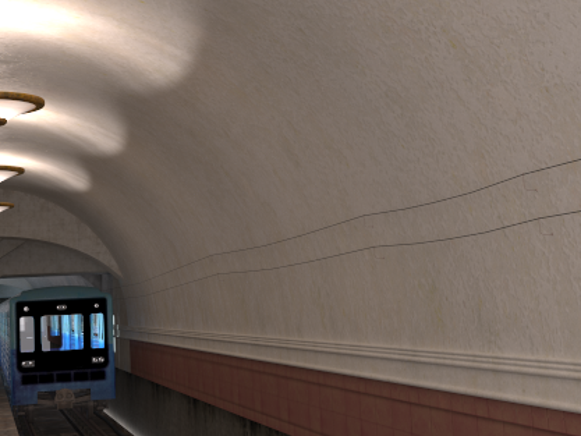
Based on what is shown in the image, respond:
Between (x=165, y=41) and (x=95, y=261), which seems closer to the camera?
(x=165, y=41)

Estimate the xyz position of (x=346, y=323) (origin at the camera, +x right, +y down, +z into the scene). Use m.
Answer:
(0.45, 0.85, 10.10)

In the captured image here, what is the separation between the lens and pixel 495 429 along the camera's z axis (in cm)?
732

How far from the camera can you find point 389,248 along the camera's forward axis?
28.6ft

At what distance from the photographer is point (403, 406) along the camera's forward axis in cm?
888

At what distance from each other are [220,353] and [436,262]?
7780 mm

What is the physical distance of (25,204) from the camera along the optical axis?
23904 mm

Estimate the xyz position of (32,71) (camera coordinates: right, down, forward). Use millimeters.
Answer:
(-2568, -1456, 12170)

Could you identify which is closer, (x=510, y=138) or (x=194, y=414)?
(x=510, y=138)

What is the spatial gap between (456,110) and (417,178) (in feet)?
3.51

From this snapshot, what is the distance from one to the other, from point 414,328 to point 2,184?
15797mm

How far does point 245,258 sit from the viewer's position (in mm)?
13196

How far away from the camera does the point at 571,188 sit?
593cm

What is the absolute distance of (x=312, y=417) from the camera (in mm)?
11318

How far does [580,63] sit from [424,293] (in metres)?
3.14

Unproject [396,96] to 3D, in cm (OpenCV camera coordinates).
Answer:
(63, -72, 731)

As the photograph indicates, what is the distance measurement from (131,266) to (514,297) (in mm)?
15990

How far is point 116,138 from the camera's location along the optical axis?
14.5m

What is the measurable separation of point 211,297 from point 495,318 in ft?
29.1

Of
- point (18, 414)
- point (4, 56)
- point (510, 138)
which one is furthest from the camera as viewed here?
point (18, 414)

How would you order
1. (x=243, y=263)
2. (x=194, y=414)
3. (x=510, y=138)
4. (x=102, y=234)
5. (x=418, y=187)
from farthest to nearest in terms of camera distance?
(x=102, y=234) → (x=194, y=414) → (x=243, y=263) → (x=418, y=187) → (x=510, y=138)

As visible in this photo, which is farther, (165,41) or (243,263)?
(243,263)

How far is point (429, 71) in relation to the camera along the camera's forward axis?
6.70 metres
